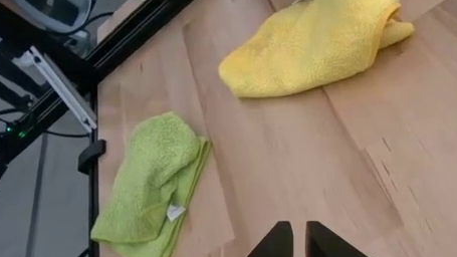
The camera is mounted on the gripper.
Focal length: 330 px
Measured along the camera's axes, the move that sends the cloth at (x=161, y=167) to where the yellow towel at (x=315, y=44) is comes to 166 millimetres right, 117 millimetres up and 49 millimetres back.
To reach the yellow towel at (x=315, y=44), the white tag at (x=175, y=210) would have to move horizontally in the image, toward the right.
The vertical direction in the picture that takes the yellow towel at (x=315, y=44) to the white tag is down.
